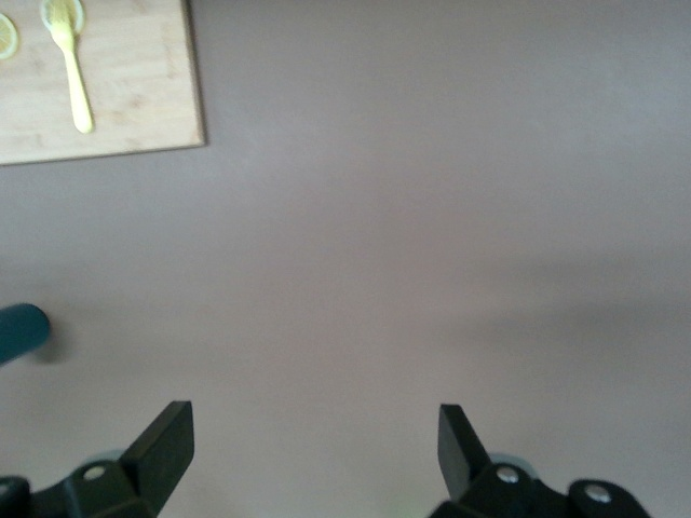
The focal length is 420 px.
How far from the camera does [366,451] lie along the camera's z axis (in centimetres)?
63.2

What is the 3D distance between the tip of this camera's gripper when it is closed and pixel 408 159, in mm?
440

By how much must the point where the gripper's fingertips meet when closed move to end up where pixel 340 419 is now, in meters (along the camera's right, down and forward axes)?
(-0.001, 0.179, 0.463)

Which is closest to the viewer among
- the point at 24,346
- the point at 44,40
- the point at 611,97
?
the point at 611,97

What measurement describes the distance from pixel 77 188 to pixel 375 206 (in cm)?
43.4

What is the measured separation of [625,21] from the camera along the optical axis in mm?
496

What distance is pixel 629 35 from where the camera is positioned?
49.8cm

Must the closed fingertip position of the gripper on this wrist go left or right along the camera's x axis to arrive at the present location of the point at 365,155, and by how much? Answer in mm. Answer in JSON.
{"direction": "right", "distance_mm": 34}

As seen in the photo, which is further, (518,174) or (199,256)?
(199,256)

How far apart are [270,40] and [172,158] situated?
0.21 meters

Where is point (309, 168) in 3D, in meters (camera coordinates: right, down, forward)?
(-0.053, -0.124, 0.565)

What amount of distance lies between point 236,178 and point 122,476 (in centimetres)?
50.7

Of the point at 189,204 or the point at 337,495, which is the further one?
the point at 337,495

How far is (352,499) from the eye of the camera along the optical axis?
649 millimetres

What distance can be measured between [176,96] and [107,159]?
139 mm

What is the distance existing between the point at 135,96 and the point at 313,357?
441mm

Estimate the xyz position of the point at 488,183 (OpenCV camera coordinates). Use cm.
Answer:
(18.3, -10.0, 54.5)

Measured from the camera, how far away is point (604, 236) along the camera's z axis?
54.1 centimetres

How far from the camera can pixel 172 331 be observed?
62.8 cm

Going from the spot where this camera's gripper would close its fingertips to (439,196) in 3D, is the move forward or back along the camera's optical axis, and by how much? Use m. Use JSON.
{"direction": "forward", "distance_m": 0.390}

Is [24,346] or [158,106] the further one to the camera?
[24,346]

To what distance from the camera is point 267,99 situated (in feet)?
1.82

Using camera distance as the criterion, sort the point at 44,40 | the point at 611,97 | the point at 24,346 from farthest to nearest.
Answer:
the point at 24,346, the point at 44,40, the point at 611,97

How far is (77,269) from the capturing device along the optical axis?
2.053 feet

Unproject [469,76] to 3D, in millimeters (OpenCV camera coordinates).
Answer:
(152, -233, 524)

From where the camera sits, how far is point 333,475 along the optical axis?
2.116ft

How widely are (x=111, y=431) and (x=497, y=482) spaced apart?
74.1cm
